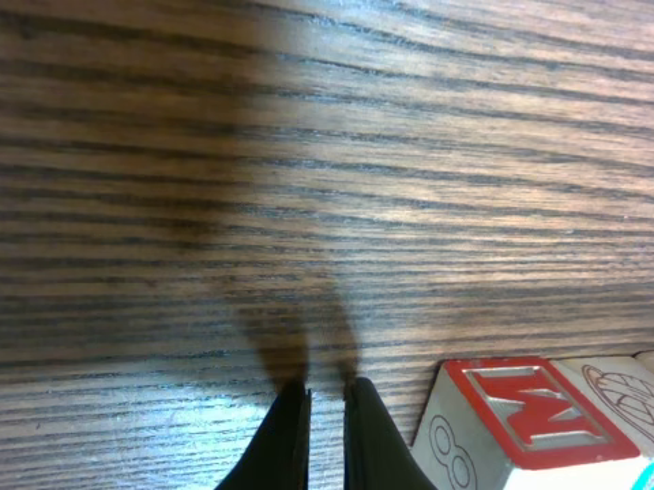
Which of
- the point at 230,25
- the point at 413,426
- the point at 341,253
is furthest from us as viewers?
the point at 413,426

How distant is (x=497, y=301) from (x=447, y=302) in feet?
0.042

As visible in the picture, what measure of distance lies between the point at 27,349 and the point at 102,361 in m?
0.013

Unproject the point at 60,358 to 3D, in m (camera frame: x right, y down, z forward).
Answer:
(-0.049, 0.021, 0.079)

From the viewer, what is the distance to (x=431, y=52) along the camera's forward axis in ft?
0.236

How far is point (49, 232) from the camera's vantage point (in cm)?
6.9

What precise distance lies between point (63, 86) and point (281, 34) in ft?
0.105

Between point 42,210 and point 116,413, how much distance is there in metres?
0.044

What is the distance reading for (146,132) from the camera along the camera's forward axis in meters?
0.067

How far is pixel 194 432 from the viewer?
3.73 inches

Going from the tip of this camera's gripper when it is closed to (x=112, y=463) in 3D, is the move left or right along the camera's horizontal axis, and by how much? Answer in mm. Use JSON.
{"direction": "left", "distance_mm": 44}

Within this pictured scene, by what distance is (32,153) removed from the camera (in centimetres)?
6.4

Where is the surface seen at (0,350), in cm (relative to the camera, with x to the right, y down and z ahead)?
(-5.7, 1.9, 7.6)

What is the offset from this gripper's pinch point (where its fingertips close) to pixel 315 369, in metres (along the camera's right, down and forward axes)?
(0.000, -0.007, 0.000)

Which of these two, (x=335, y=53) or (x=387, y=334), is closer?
(x=335, y=53)

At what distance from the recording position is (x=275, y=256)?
8.1 centimetres

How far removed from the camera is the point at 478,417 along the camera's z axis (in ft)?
0.291

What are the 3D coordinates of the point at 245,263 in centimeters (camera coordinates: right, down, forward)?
(-1.5, 0.3, 8.0)

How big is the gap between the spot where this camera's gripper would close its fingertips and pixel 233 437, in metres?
0.021

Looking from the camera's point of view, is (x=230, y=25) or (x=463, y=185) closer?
(x=230, y=25)

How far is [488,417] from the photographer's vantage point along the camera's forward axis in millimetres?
89

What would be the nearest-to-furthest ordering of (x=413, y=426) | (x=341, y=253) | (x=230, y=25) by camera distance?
(x=230, y=25) → (x=341, y=253) → (x=413, y=426)

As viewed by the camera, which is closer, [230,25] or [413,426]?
[230,25]

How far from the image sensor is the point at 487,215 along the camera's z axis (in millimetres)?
89

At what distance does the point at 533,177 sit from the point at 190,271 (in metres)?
0.068

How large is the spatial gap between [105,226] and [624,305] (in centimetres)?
11.9
